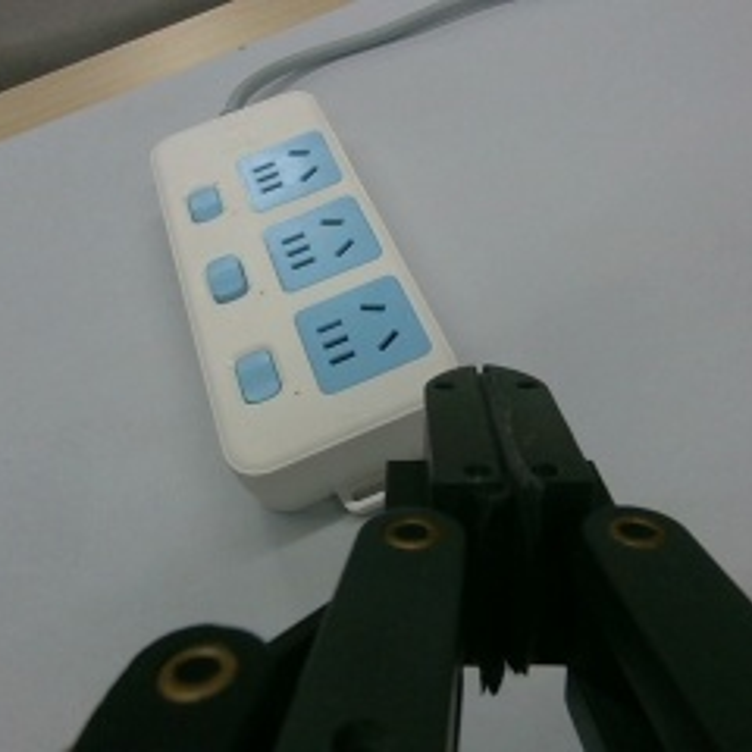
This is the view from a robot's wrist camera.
In reality, the power strip is 7.0 centimetres wide.
The power strip is at a depth of 21.3 centimetres.
